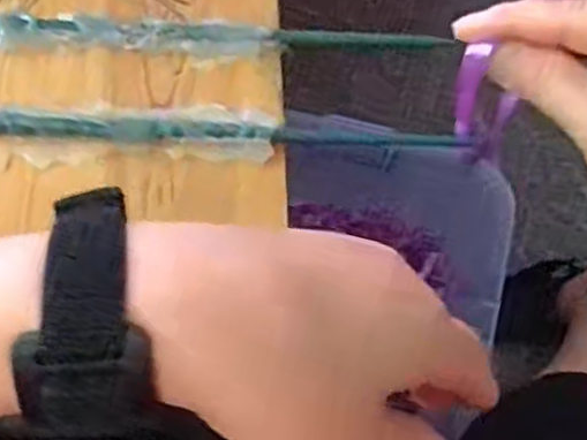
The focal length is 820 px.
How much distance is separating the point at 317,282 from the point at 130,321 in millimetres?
52

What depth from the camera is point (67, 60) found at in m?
0.343

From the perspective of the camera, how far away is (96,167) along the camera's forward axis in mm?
325

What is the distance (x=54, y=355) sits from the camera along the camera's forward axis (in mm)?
193

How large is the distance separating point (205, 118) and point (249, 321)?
142 mm

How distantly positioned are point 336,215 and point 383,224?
0.053 metres

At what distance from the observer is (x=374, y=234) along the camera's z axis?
93.1 centimetres

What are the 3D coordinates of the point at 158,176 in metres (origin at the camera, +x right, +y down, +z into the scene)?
(-0.055, -0.017, 0.327)

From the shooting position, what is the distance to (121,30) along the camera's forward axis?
0.349 m

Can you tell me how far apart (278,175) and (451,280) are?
59.3 centimetres

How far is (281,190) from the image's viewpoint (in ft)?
1.096

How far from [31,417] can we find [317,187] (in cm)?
74.0

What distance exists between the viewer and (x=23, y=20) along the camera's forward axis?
0.342 metres

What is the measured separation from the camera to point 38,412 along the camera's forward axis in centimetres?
20.1

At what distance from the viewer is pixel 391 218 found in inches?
36.63

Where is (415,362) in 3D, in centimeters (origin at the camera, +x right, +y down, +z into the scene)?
(3.7, 4.4, 25.5)

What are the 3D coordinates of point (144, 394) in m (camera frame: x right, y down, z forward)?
(-0.039, 0.045, 0.207)
